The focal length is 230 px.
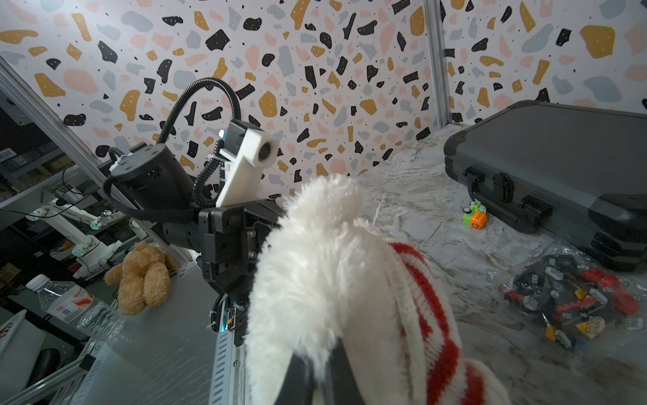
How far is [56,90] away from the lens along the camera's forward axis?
543mm

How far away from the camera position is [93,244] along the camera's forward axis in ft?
3.431

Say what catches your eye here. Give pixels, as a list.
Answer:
- striped sweater (428,305)

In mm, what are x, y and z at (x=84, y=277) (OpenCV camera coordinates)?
(-1065, 332, 1035)

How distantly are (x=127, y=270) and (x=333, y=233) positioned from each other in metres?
0.820

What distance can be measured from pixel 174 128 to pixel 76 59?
228 mm

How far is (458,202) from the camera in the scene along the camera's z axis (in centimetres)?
49.5

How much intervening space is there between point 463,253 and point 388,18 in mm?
642

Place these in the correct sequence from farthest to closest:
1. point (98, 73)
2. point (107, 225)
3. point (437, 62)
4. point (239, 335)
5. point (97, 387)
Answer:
point (107, 225) > point (437, 62) > point (98, 73) > point (97, 387) > point (239, 335)

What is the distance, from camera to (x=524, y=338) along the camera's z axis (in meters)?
0.284

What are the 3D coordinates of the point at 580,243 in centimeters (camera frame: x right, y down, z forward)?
(35.9, 5.6, 31.2)

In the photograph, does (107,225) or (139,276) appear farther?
(107,225)

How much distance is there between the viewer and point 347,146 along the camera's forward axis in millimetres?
784

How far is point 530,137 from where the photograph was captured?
408 millimetres

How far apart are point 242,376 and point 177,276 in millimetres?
471

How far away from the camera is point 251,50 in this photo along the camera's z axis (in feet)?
2.034

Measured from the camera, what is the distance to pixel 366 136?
78.6 cm

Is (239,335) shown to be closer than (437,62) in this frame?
Yes
